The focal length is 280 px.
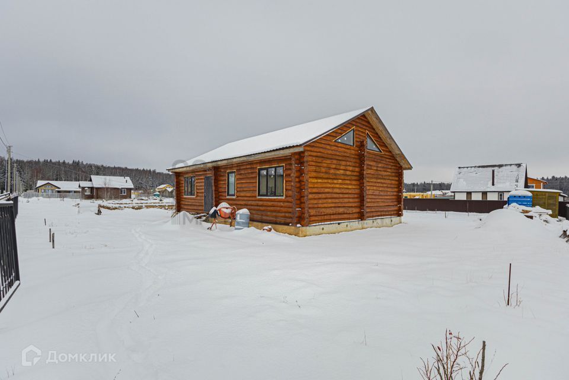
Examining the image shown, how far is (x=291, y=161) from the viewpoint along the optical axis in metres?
11.5

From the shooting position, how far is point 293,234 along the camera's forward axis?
11.5 metres

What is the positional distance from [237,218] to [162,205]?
24.9 meters

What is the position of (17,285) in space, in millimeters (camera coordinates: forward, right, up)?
(4820, -4661, -1671)

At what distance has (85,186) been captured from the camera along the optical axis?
57.3 m

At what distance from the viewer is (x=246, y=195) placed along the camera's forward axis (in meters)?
14.0

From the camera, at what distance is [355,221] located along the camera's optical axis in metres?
13.9

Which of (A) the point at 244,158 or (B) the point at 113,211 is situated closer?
(A) the point at 244,158

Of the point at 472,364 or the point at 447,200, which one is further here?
the point at 447,200

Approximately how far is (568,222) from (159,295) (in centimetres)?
2310

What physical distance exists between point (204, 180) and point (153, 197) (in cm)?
5189

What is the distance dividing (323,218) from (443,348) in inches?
355

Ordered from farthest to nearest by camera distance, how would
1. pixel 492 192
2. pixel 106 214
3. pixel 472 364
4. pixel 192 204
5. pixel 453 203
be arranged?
pixel 492 192 > pixel 453 203 > pixel 106 214 > pixel 192 204 > pixel 472 364

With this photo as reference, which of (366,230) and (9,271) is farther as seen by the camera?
(366,230)

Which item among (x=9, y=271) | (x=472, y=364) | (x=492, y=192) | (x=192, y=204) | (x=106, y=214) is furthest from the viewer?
(x=492, y=192)

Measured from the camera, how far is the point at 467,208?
2684 centimetres

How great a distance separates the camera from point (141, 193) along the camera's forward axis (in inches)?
3054

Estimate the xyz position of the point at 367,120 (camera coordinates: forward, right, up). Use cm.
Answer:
(1461, 437, 368)

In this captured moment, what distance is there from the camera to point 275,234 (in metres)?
11.3

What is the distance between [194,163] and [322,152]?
8.84m

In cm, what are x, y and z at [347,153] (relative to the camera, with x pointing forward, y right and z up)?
(1358, 310, 179)

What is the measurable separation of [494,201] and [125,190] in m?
65.0

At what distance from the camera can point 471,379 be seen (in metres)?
2.12
